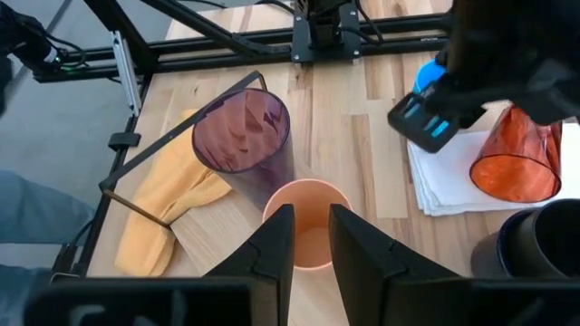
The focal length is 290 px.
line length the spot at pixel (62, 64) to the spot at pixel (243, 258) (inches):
31.3
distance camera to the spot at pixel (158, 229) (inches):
16.2
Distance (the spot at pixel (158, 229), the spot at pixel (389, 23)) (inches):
21.5
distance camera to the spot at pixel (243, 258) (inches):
2.6
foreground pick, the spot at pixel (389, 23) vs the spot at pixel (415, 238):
spot at pixel (415, 238)
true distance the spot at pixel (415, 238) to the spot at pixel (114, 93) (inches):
76.6
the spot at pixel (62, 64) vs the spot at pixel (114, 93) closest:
spot at pixel (62, 64)
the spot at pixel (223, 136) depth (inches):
12.2
